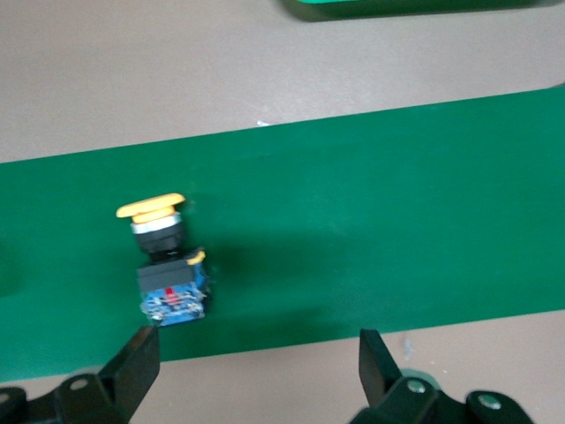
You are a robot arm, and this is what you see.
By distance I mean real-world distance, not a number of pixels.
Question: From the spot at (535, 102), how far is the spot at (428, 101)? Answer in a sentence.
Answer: It's about 83 mm.

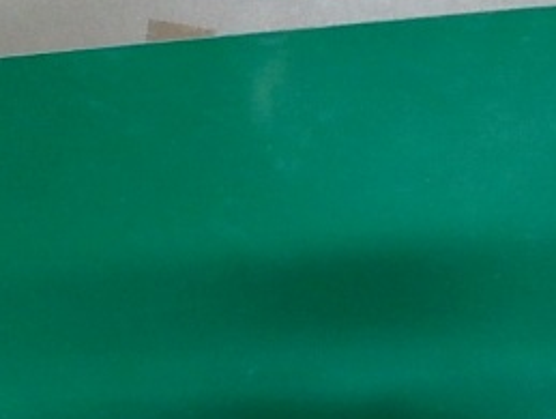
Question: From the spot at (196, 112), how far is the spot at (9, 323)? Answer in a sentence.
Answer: It's about 101 mm.

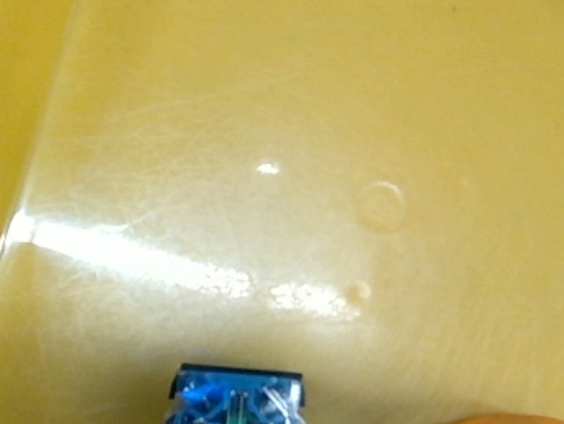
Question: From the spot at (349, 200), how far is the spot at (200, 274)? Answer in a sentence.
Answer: It's about 52 mm.

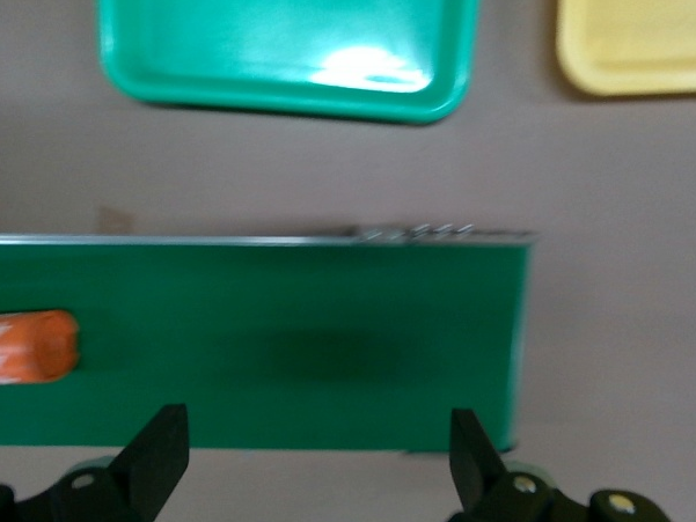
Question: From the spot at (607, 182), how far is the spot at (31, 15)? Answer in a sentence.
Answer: It's about 443 mm.

